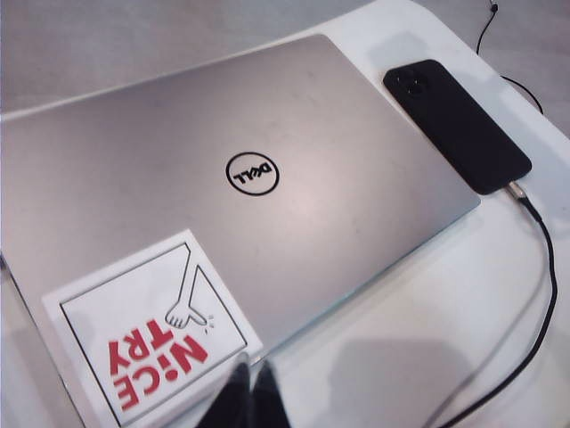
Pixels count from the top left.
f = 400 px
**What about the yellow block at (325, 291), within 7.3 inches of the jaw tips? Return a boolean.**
no yellow block in this image

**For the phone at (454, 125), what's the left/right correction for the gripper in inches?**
right: 6.5 inches

